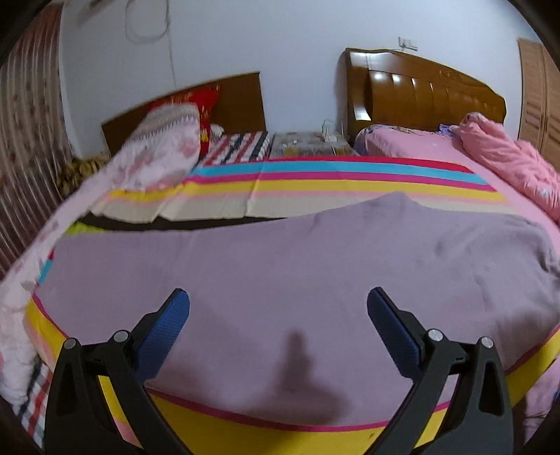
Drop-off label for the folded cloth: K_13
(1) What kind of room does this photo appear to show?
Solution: It appears to show a bedroom.
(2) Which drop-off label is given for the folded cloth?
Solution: K_13
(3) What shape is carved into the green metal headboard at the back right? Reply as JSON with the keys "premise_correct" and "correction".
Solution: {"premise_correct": false, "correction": "The headboard at the back right is brown and looks wooden, not green metal."}
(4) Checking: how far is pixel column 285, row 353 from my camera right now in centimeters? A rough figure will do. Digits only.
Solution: 17
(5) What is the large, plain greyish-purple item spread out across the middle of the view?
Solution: It is a piece of cloth, like a sheet or blanket.
